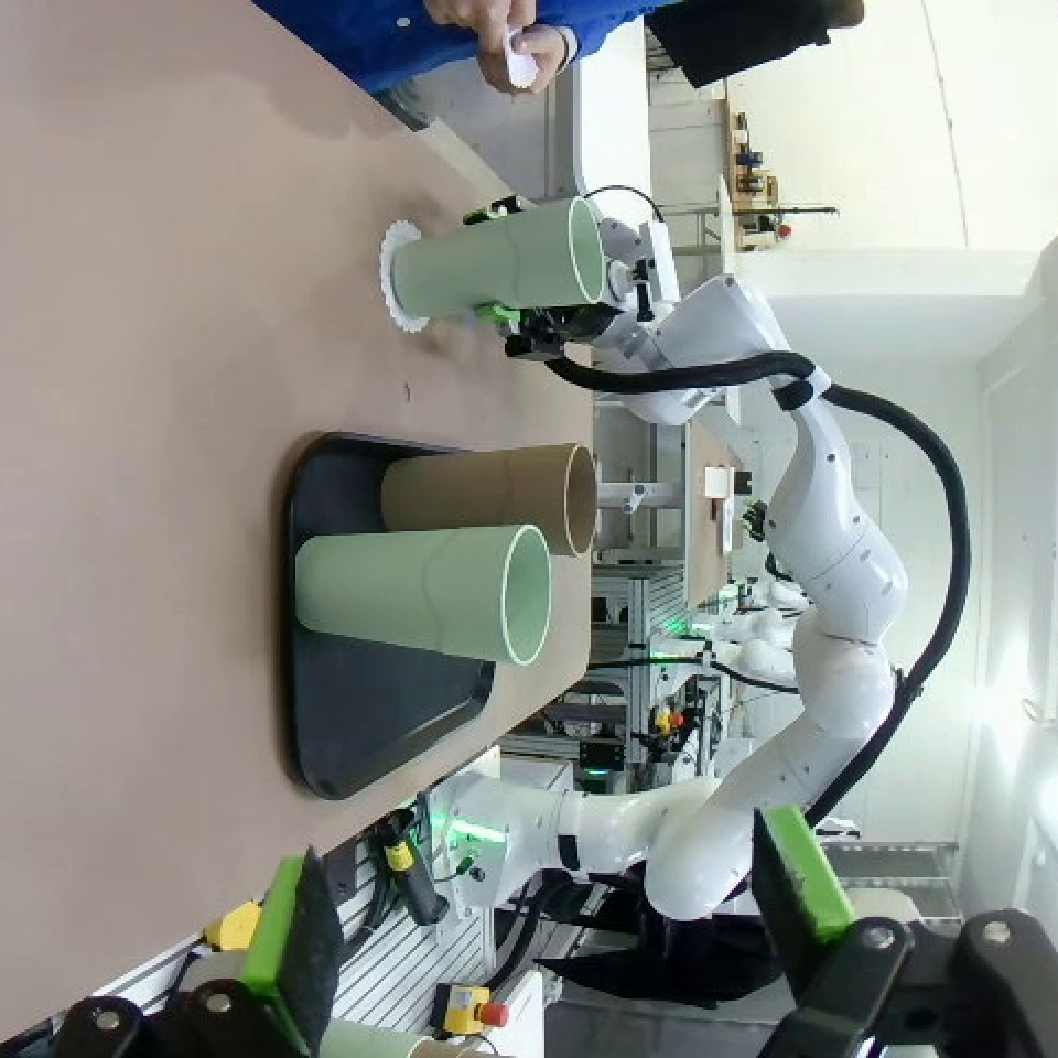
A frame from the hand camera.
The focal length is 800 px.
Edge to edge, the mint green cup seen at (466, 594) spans 6.7 cm.
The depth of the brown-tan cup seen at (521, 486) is 56.4 cm.
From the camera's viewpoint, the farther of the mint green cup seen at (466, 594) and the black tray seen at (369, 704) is the black tray.
